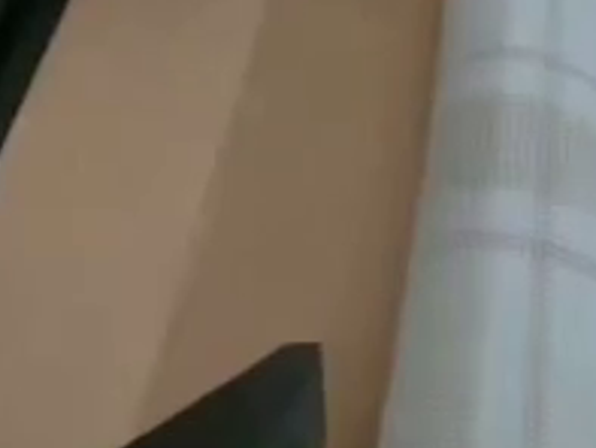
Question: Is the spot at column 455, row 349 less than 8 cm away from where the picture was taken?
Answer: no

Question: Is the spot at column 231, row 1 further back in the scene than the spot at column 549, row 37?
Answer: yes

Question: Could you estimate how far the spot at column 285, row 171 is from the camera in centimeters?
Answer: approx. 20.4 cm

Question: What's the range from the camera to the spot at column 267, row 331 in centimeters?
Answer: approx. 18.5 cm

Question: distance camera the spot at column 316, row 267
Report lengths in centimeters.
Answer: approx. 19.1 cm

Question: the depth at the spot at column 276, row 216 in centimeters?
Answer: approx. 19.8 cm

